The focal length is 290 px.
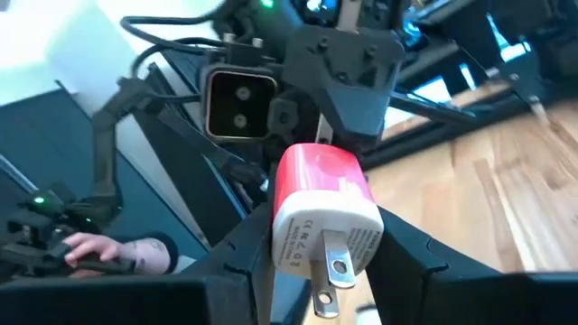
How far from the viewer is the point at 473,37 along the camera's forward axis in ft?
2.29

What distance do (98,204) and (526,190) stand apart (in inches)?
24.27

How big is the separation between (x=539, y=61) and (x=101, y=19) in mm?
2201

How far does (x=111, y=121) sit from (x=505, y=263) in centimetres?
61.6

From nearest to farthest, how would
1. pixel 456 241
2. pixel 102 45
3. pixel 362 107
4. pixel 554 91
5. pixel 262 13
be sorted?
pixel 362 107 < pixel 262 13 < pixel 456 241 < pixel 554 91 < pixel 102 45

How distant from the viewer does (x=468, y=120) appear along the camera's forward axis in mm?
462

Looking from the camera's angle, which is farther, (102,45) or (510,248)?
(102,45)

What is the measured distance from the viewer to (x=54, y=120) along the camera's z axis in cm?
141.4

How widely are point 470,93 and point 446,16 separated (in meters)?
0.27

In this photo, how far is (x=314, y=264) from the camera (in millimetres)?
81

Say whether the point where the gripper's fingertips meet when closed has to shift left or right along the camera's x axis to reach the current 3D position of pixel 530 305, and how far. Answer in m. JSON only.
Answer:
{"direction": "right", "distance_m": 0.020}

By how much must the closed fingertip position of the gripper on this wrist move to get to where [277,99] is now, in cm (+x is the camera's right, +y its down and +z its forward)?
(-2.1, -5.7, 7.2)

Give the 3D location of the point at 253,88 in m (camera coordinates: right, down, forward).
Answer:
(-0.027, -0.048, 0.190)

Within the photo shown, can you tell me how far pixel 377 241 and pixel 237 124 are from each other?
0.14 meters

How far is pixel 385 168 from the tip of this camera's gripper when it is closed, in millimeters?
456

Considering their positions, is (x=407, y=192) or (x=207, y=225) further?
(x=207, y=225)

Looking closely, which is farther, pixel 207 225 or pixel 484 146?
pixel 207 225

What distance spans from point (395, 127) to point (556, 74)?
0.27 meters

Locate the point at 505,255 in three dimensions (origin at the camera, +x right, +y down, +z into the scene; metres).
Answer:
(0.194, 0.085, 0.267)

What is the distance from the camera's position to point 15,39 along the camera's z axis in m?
1.77

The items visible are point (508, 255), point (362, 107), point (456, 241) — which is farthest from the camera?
point (456, 241)

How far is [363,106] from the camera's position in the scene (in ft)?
0.40

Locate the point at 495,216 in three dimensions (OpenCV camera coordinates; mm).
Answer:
(213, 57, 309)

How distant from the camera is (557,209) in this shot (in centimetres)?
27.4

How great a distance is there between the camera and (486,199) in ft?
1.10

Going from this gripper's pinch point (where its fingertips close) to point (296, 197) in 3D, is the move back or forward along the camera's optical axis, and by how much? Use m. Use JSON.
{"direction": "back", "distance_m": 0.033}

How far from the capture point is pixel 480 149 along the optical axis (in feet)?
1.37
